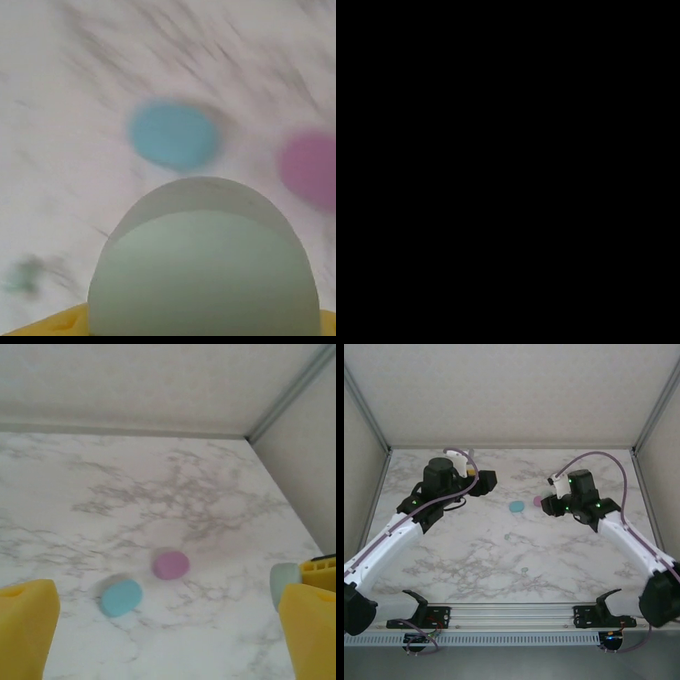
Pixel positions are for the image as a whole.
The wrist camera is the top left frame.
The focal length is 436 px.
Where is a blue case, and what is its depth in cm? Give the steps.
Location: (173, 134)
Edge pixels: (131, 122), (217, 148)
Apparent span = √((217 - 131)² + (148 - 122)²) = 90 px
Actual span ≈ 6.1 cm
Depth = focal length · actual span / apparent span = 436 · 6.1 / 90 = 29.6 cm
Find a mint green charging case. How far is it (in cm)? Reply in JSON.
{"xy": [205, 304], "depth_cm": 7.0}
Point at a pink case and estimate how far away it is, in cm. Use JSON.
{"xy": [326, 171], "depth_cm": 26.2}
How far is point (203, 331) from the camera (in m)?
0.070
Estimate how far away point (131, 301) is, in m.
0.071
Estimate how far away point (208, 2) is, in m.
0.347
